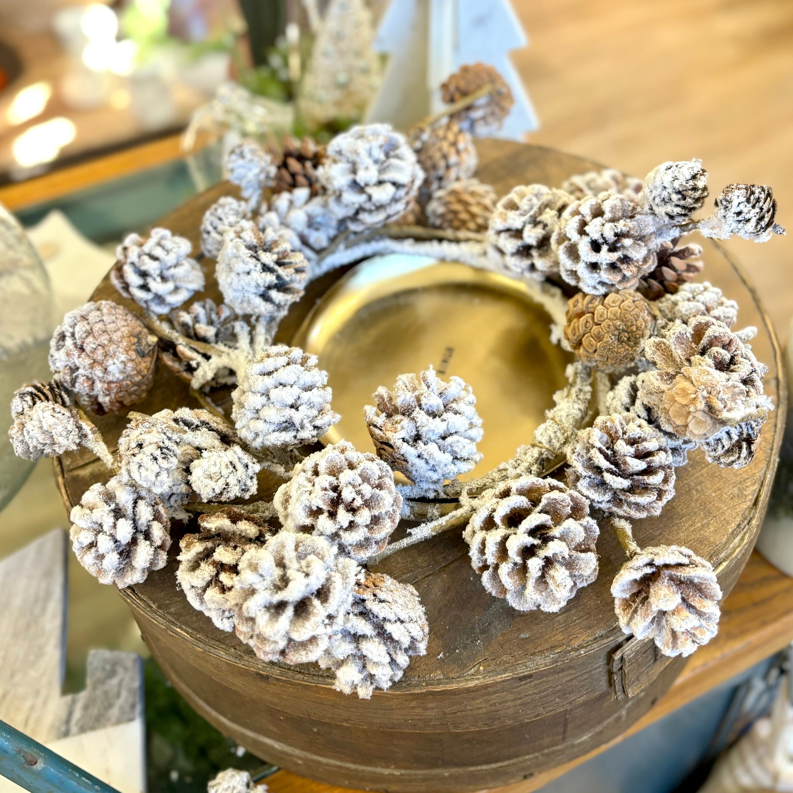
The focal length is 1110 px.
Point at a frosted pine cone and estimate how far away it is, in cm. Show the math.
Pixel: (534, 543)
Edge pixels: (502, 483), (564, 603)
Apparent size = sqrt((564 - 502)**2 + (603 - 483)**2) = 135 px
True size ~ 4.4 cm
Depth = focal length * true size / apparent size = 1110 * 4.4 / 135 = 36.2 cm
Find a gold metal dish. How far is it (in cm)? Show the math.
Pixel: (442, 337)
Edge pixels: (308, 315), (563, 375)
Apparent size = sqrt((563 - 308)**2 + (375 - 315)**2) = 262 px
True size ~ 10.8 cm
Depth = focal length * true size / apparent size = 1110 * 10.8 / 262 = 45.8 cm
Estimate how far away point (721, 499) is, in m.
0.40
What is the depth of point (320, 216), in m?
0.44
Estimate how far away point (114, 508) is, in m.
0.36
